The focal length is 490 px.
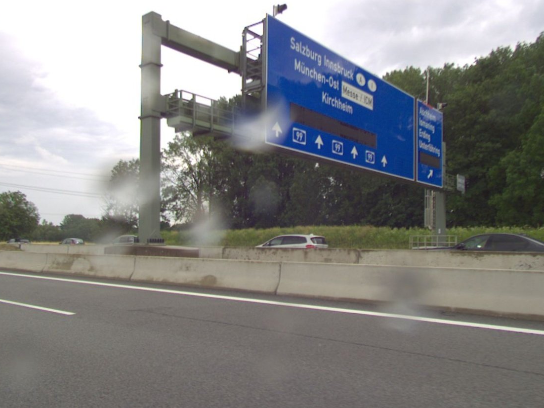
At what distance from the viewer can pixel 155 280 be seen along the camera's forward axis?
14949 mm

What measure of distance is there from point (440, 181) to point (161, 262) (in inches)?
1126

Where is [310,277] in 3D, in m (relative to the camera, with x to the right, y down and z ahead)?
(0.90, 1.70, 11.68)

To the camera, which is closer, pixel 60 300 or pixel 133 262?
pixel 60 300

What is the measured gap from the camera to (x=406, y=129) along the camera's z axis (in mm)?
33850

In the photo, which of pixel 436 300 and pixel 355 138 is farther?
pixel 355 138

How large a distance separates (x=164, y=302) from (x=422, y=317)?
5461mm

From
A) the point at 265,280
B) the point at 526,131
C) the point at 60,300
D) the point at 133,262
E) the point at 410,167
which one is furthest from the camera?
the point at 526,131

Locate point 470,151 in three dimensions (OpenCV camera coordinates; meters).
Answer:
(27.96, -7.11, 72.48)

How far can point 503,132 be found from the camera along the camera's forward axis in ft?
228

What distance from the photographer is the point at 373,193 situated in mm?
76067

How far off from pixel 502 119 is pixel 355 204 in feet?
77.6

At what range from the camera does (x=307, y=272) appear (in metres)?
11.7

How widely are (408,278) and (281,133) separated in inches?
532

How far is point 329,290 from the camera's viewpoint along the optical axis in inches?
442

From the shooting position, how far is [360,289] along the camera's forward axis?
10795mm

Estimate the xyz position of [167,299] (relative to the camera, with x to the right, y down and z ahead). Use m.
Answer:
(-2.49, 2.22, 11.50)

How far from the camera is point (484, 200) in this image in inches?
2759

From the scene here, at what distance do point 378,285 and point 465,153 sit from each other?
6447 cm

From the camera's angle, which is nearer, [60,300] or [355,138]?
[60,300]

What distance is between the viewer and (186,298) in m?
11.8

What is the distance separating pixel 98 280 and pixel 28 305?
5.79 meters

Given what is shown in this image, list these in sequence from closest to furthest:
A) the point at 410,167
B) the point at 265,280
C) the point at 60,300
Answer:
the point at 60,300
the point at 265,280
the point at 410,167
